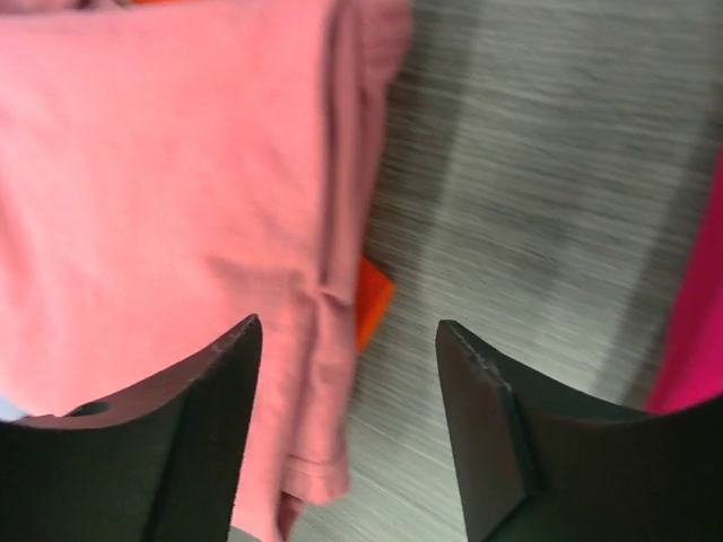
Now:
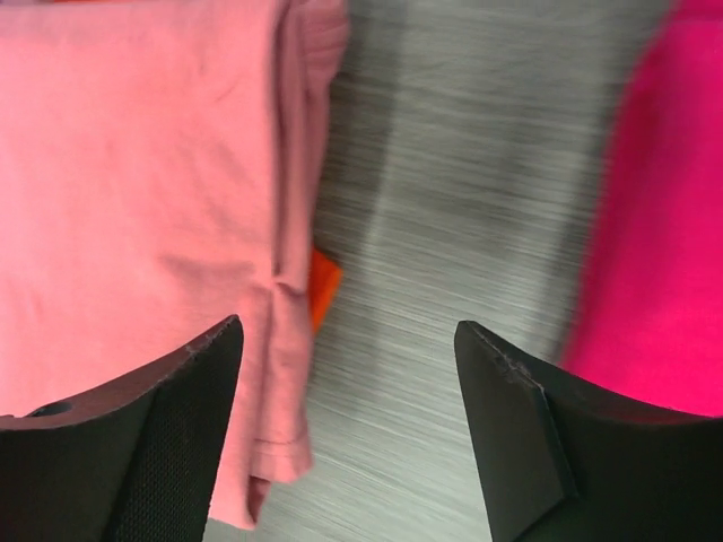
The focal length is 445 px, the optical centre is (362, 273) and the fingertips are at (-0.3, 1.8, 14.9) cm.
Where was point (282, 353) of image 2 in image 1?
[324, 368]
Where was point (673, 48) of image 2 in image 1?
out of view
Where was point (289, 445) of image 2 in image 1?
[324, 466]
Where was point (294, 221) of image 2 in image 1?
[341, 229]
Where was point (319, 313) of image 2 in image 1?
[367, 328]
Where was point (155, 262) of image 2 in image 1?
[201, 263]
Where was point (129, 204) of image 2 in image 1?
[181, 204]
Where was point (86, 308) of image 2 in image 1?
[137, 305]
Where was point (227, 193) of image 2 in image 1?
[275, 196]
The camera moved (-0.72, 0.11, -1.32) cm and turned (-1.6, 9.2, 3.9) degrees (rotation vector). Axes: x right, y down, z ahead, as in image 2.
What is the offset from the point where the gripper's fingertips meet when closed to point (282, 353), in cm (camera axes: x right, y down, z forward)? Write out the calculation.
In image 1: (324, 368)
Lens distortion: small
Without the rotation = (324, 368) rotated by (1.6, -9.2, -3.9) degrees = (257, 362)
Parallax in x = 257 - 282 = -25 px
Pixels from centre = 257 - 362 = -105 px
Depth = (focal length * move right - pixels from centre * move ahead) / parallax = (445 * (-0.72) - (-105) * (-1.32)) / (-25) = (-320.4 - 138.6) / (-25) = -459 / (-25) = 18.4 cm
Right of the camera = (x - centre x) * depth / focal length = (282 - 362) * 18.4 / 445 = -3.3 cm
Down from the camera = (y - centre y) * depth / focal length = (353 - 273) * 18.4 / 445 = 3.3 cm
Offset = (right, down, depth) - fingertips = (-3.3, 3.3, 18.4) - (-0.3, 1.8, 14.9) = (-3.0, 1.5, 3.5) cm
Between the fingers? no
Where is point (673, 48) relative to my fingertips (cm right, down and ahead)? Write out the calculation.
In image 1: out of view, so can't triangulate
Depth by eye ~ 13.0 cm
Right of the camera ~ 9.2 cm
Down from the camera ~ -6.7 cm
Offset = (right, down, depth) - fingertips = (9.2, -6.7, 13.0) - (-0.3, 1.8, 14.9) = (9.5, -8.5, -1.9) cm
Between the fingers? no
